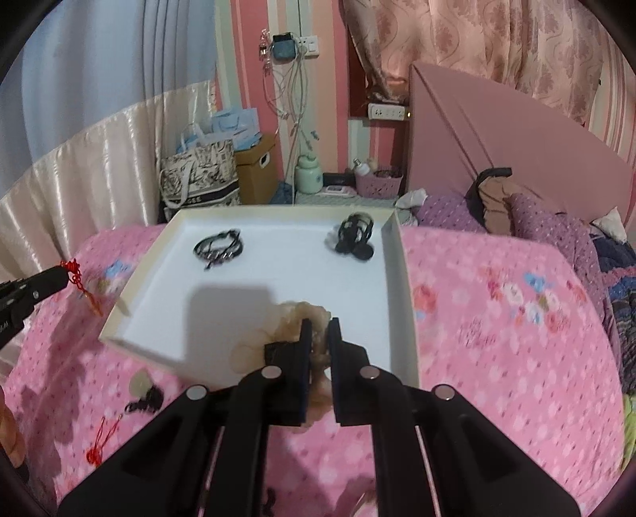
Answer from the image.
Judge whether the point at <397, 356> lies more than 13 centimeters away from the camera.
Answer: Yes.
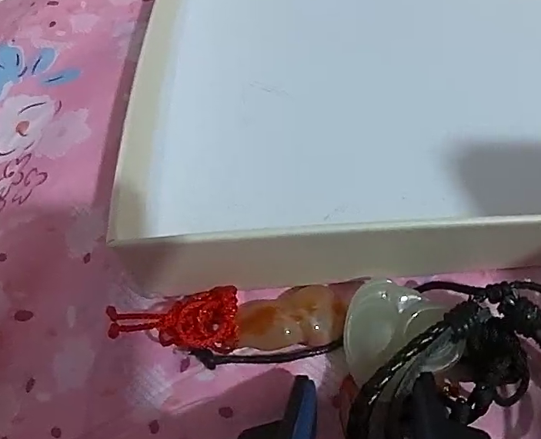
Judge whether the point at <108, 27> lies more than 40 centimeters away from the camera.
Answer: No.
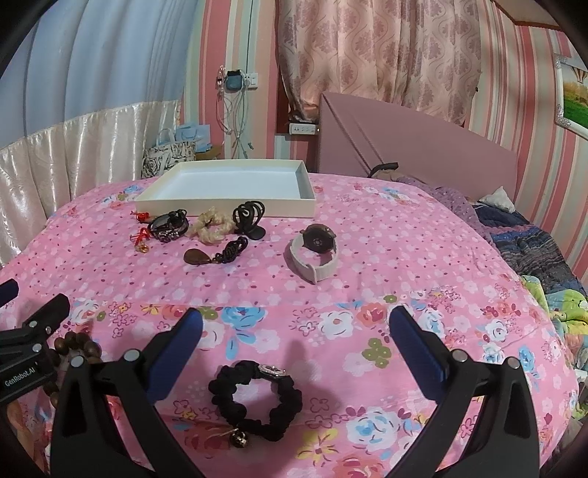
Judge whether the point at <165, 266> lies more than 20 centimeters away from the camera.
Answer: Yes.
